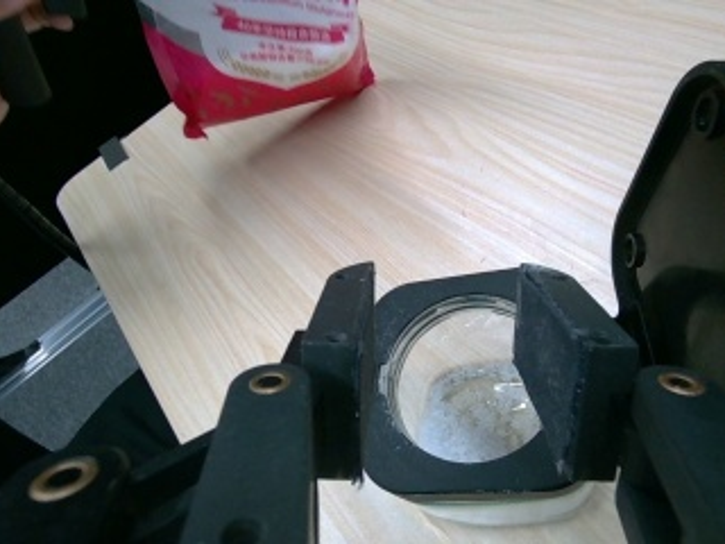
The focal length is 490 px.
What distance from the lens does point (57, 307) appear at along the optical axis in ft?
4.722

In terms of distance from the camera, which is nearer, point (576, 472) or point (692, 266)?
point (576, 472)

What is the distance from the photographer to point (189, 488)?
2.68 inches

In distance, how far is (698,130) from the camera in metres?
0.100

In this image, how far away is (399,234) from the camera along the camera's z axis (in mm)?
305

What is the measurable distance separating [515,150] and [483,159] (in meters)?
0.021

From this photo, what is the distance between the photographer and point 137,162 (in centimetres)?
46.0

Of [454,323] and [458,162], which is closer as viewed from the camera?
[454,323]

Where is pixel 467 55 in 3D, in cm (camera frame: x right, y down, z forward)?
(8.2, -16.8, 37.6)

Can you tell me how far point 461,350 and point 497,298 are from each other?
27 millimetres

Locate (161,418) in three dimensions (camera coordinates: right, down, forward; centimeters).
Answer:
(-13.9, 10.2, 35.6)

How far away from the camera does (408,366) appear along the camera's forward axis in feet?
0.592

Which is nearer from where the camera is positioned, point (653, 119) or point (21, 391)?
point (653, 119)

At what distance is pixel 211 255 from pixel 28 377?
124.8 cm

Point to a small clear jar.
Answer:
(465,397)

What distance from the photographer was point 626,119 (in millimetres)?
289

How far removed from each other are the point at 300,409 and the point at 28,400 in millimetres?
1488

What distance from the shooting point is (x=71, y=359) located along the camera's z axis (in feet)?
4.275
